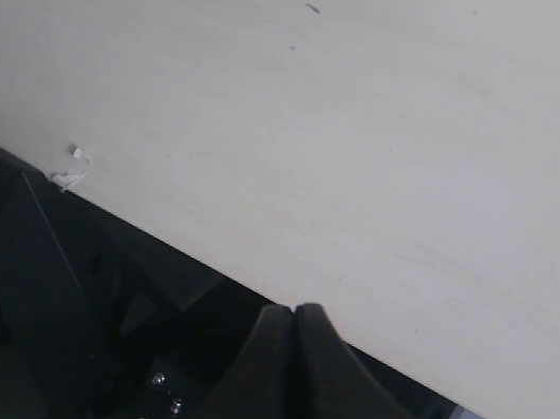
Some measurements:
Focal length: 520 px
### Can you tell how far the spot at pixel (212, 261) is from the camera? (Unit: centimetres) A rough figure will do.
Around 42 centimetres.

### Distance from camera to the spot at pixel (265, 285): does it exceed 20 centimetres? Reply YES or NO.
YES.

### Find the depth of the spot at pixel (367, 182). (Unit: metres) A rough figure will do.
It's roughly 0.37 metres from the lens.

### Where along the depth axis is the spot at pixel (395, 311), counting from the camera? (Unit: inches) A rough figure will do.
14 inches or so.

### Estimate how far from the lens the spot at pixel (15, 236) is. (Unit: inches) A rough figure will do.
Roughly 20 inches.

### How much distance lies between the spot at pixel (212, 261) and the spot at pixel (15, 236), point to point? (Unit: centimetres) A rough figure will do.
It comes to 21 centimetres.

